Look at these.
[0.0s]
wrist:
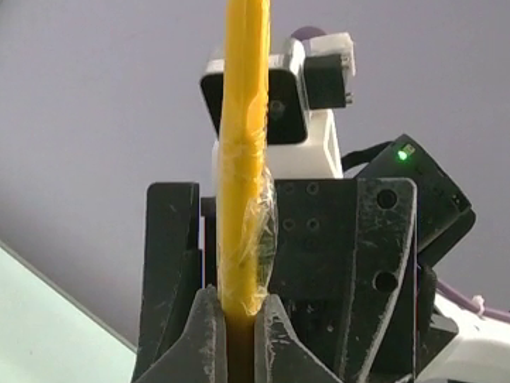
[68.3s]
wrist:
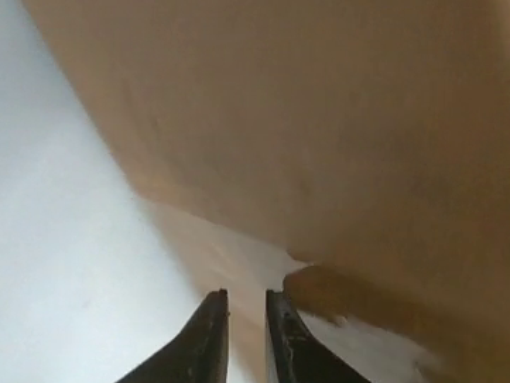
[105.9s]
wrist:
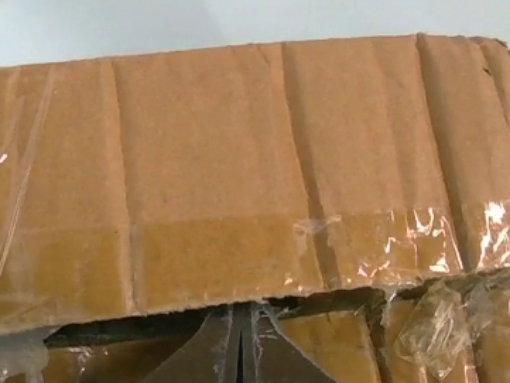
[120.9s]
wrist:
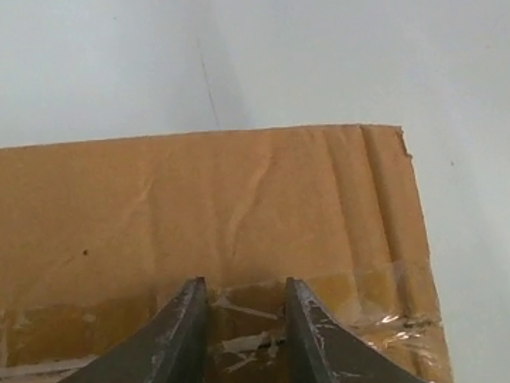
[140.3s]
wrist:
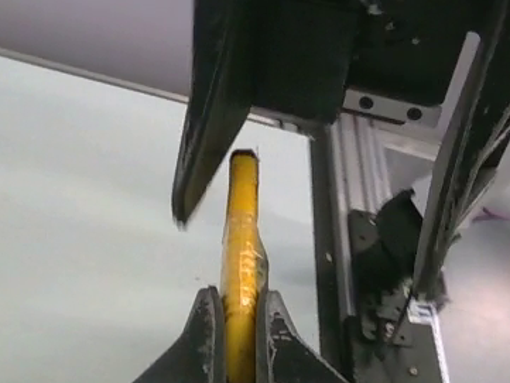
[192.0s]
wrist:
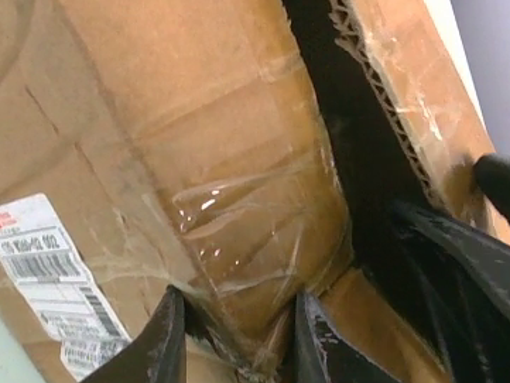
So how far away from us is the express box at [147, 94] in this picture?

4.6 in

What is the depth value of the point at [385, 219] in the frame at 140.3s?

26.0 in

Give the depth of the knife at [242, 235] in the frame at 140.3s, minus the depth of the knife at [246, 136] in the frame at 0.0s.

1.9 in

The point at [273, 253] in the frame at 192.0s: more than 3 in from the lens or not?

yes

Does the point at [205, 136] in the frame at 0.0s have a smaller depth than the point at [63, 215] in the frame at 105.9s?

no

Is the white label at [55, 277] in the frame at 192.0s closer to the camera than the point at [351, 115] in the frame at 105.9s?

no

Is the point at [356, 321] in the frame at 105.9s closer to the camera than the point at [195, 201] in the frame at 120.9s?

yes

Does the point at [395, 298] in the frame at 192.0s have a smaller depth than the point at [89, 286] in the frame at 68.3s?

yes

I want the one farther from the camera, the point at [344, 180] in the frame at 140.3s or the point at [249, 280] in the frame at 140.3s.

the point at [344, 180] in the frame at 140.3s

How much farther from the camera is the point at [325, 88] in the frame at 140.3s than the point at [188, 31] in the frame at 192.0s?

4.2 in

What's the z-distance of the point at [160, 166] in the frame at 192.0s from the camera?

4.6 in

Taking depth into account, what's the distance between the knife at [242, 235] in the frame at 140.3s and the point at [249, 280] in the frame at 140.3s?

0.9 in

